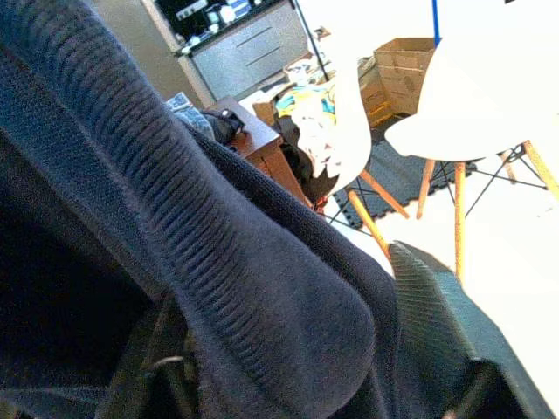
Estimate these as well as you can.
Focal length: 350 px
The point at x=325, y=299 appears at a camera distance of 6.9 cm.
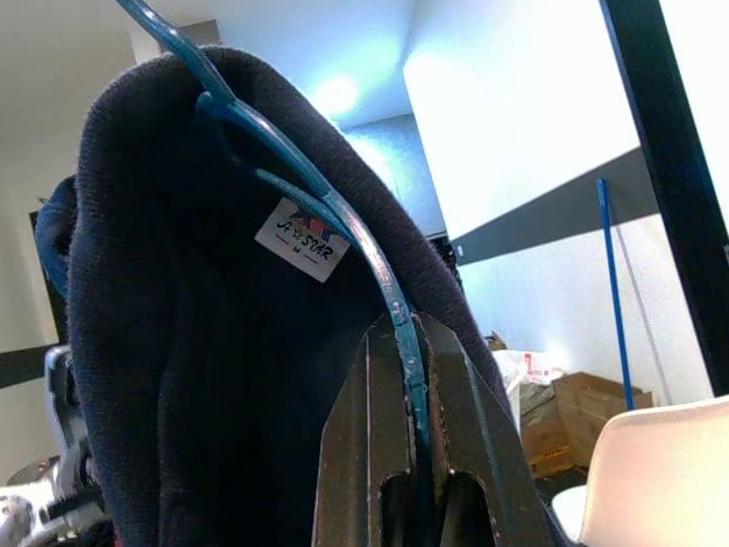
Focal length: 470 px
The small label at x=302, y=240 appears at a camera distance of 13.6 cm.
